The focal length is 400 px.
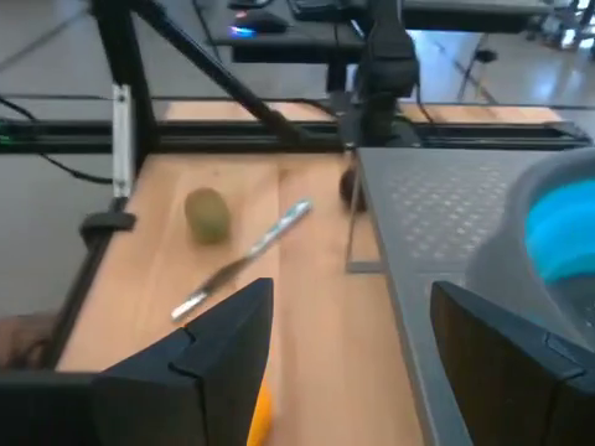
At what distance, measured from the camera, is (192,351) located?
6.6cm

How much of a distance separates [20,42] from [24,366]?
148.23 inches

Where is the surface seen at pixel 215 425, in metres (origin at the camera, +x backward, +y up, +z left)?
(-0.066, -0.033, 0.013)

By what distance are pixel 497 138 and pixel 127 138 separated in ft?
1.968

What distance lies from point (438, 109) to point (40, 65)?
3.193m

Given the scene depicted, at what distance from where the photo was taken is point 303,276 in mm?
448

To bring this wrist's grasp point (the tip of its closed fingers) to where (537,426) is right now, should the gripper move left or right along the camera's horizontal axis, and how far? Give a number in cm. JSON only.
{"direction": "right", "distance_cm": 2.0}

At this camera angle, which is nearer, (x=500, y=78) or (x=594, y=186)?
(x=594, y=186)

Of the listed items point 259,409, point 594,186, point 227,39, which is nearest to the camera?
point 594,186

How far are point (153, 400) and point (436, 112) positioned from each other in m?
0.809

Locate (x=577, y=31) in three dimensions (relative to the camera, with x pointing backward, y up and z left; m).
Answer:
(-3.666, 1.843, -2.688)

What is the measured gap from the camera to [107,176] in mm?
597

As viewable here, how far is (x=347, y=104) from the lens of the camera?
2.354ft

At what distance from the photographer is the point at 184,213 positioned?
1.732 feet

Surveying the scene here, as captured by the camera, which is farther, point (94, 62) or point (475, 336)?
point (94, 62)

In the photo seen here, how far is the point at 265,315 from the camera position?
96mm

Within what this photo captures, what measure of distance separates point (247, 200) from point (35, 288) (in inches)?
10.13

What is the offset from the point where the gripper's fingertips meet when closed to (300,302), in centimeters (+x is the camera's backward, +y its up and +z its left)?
(-31.2, -6.4, 1.4)

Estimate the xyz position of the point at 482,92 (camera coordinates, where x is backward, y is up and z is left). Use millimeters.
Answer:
(-2942, 989, -1403)

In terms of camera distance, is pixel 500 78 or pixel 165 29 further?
pixel 500 78

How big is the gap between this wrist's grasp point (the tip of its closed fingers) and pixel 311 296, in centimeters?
32.4

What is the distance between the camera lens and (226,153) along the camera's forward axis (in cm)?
64.3

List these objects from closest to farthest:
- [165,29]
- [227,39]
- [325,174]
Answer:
[165,29], [325,174], [227,39]

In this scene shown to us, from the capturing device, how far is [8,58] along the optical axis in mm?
2974

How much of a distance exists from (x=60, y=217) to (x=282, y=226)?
281 mm

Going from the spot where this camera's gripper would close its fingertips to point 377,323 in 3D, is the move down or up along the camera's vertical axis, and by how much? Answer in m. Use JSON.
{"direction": "down", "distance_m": 0.083}

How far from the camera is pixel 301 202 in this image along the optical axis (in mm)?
540
